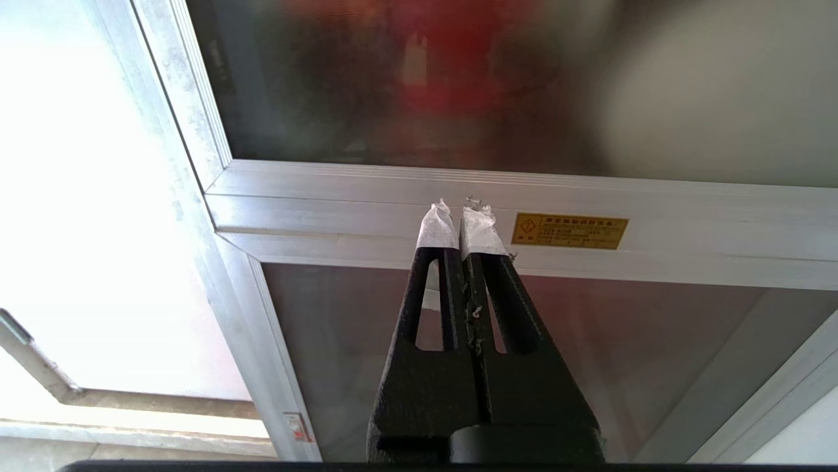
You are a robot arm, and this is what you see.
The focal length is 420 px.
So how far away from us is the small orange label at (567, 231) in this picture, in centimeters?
34.8 cm or so.
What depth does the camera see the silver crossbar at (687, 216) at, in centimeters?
Maybe 33.5 cm.
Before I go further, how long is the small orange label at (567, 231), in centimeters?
Probably 9.1 cm.
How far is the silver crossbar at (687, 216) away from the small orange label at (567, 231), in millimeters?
~94 mm
